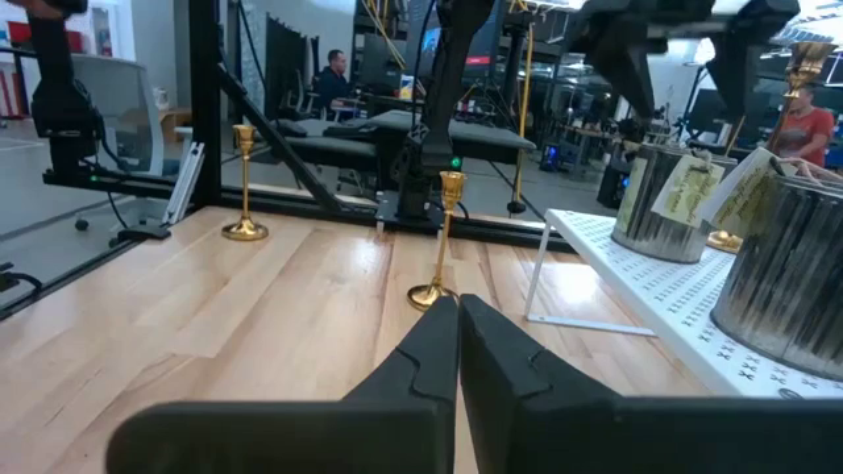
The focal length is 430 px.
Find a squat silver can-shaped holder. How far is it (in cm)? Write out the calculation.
Pixel: (777, 311)
Endpoints: (777, 178), (777, 360)
Apparent size = 360 − 178 = 182 px
Physical size ≈ 9.8 cm
Distance = focal length × physical size / apparent size = 430 × 9.8 / 182 = 23.2 cm
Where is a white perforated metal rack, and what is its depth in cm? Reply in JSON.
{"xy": [668, 290], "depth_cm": 30.1}
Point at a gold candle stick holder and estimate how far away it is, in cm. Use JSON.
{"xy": [246, 231], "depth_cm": 64.3}
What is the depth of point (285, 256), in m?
0.597
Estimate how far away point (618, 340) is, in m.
0.501
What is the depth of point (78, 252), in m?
0.527
